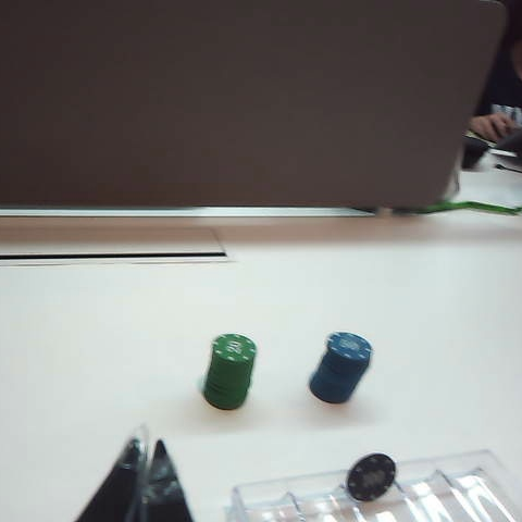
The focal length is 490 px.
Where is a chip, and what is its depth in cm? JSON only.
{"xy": [371, 476], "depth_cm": 34.5}
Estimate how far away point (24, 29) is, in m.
0.603
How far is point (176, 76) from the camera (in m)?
0.666
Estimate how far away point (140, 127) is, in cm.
69.1
